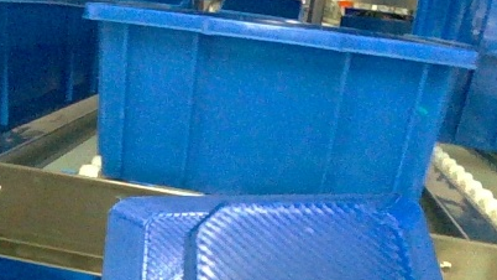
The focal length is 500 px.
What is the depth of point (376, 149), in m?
0.456
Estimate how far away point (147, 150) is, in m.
0.490
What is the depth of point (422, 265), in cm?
6.6
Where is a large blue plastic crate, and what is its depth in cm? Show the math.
Location: (203, 122)
Opposite edges: (100, 93), (440, 121)
Apparent span = √((440 - 100)² + (121 - 93)²) = 341 px
True span ≈ 31.1 cm
Distance from the camera = focal length · true span / apparent span = 500 · 31.1 / 341 = 45.6 cm
